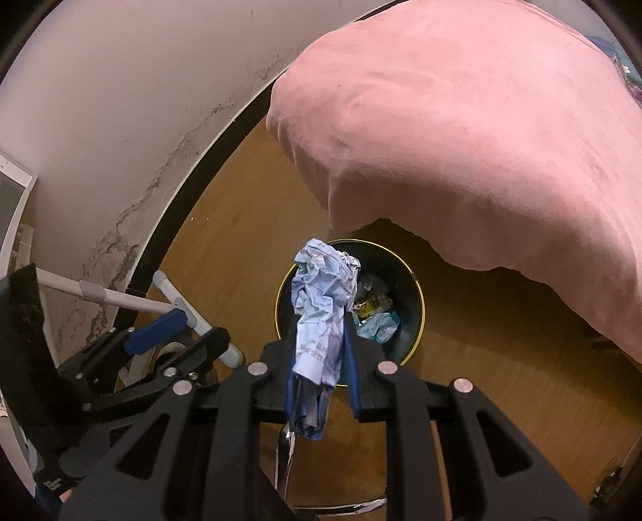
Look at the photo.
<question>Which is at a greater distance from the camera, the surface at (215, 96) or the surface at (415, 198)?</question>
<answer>the surface at (215, 96)</answer>
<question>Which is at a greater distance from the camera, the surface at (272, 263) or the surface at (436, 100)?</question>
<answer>the surface at (272, 263)</answer>
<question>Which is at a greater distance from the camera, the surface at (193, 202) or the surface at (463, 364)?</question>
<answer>the surface at (193, 202)</answer>
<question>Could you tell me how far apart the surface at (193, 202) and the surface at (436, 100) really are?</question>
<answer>around 904mm</answer>
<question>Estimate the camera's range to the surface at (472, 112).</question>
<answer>around 223mm</answer>
